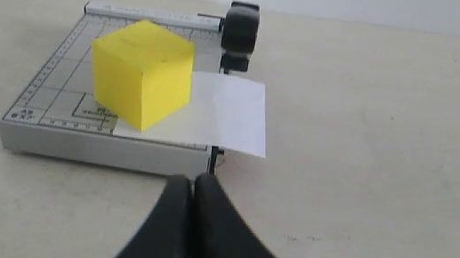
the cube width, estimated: 3.3 inches
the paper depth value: 15.5 inches
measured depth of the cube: 13.4 inches
